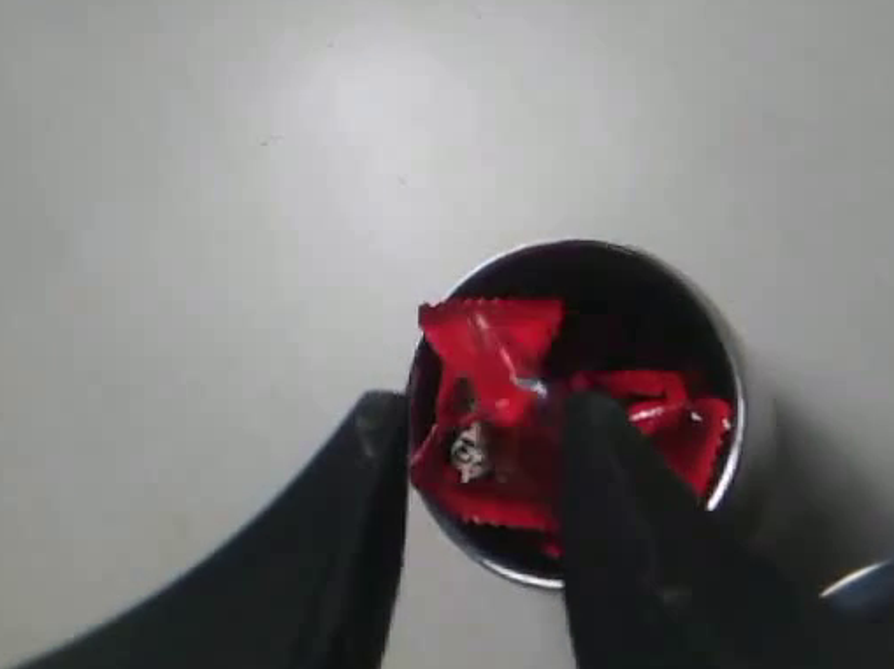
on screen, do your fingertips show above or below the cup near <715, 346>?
Below
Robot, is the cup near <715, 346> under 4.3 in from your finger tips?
Yes
